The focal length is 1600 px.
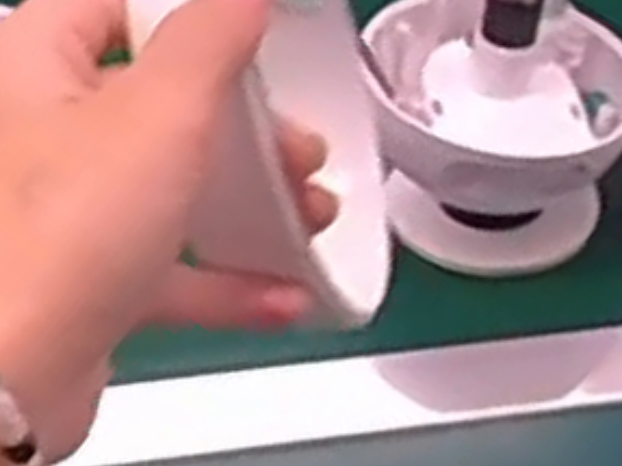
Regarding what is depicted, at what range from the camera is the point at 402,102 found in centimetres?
65.1

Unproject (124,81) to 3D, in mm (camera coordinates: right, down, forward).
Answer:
(-35, -29, 304)

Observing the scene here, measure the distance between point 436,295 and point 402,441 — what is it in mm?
71

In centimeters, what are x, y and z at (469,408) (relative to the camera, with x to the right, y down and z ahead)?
(6.2, 6.8, 62.2)

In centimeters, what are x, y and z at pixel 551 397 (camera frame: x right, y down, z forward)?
(9.4, 6.4, 62.3)

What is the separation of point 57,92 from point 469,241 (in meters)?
0.413

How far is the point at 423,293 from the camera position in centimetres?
64.5

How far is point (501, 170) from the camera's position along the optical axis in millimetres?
625

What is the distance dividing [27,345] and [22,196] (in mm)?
29

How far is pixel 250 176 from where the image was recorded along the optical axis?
333 mm

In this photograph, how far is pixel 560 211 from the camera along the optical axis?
68.8 centimetres

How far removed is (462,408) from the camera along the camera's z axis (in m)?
0.623

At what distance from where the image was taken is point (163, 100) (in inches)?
11.83

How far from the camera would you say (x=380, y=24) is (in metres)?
0.674

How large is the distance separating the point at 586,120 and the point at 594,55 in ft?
0.160

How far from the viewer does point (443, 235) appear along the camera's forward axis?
69.5cm

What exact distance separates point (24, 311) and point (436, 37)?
475mm

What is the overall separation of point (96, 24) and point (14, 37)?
2.7cm
